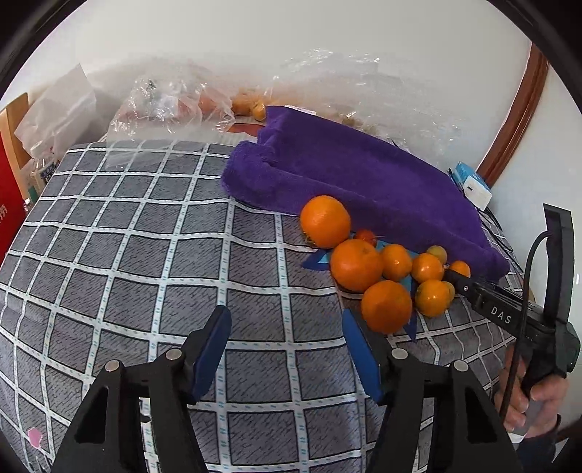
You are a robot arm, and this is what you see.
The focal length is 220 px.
Input: For my depth test, please say which of point (216, 412) and point (151, 228) is the farther object.
Output: Point (151, 228), it's more distant.
Input: Can you measure point (371, 421) to the grey checked tablecloth located at (145, 254)?
Output: Straight line: 19.2cm.
Input: what depth is the grey checked tablecloth located at (145, 254) at
Output: Roughly 14.1cm from the viewpoint.
